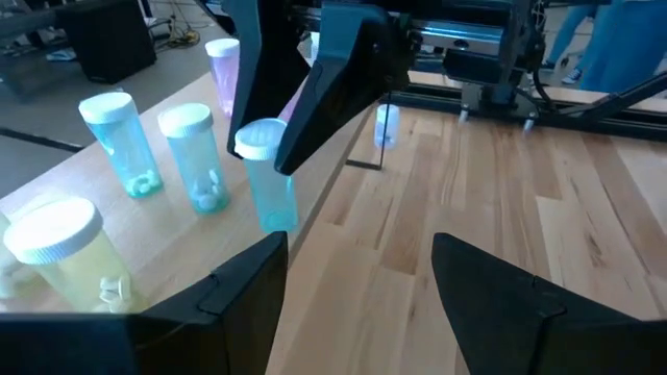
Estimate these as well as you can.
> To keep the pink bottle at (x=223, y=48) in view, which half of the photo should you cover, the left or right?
Right.
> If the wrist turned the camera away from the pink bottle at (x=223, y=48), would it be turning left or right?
Right.
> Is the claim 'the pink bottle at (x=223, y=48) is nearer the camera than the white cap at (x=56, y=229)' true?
No.
